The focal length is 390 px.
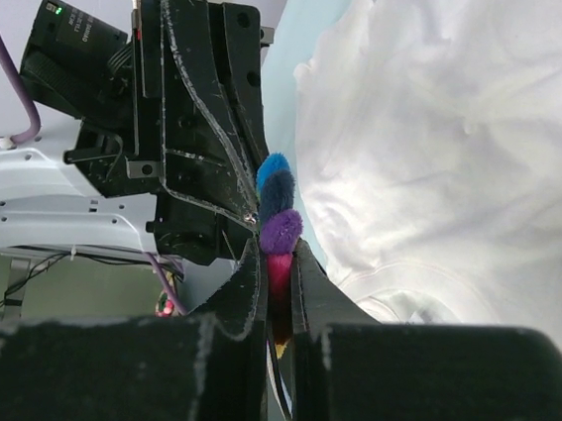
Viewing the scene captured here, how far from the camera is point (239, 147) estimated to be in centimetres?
17.4

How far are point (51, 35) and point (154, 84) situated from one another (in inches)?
3.61

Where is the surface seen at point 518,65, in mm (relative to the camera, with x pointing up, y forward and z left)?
(96, 252, -159)

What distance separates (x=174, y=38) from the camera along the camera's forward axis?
185 millimetres

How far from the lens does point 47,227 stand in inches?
16.38

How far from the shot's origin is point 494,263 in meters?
0.243

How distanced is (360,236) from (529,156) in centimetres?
15.8

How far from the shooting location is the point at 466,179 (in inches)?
10.67

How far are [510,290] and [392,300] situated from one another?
9.6 centimetres

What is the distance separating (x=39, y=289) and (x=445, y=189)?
0.799 metres

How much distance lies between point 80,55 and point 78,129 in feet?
0.352

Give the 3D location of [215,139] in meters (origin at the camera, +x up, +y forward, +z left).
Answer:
(0.035, 0.192, 0.032)

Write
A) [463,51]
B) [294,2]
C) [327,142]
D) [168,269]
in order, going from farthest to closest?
[168,269], [294,2], [327,142], [463,51]

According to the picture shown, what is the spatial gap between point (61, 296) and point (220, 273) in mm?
396

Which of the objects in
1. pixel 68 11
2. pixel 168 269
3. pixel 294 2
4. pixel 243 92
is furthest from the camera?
pixel 168 269

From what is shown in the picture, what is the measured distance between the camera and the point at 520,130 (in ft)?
0.797

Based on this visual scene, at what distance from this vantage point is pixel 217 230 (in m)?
0.462

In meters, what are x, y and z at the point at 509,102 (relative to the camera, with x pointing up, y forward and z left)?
(0.072, 0.253, -0.153)

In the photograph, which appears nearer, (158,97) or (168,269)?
(158,97)

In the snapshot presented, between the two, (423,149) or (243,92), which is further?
(423,149)

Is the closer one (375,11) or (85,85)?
(85,85)

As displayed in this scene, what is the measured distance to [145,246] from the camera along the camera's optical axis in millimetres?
441

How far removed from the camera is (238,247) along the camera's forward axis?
0.476m
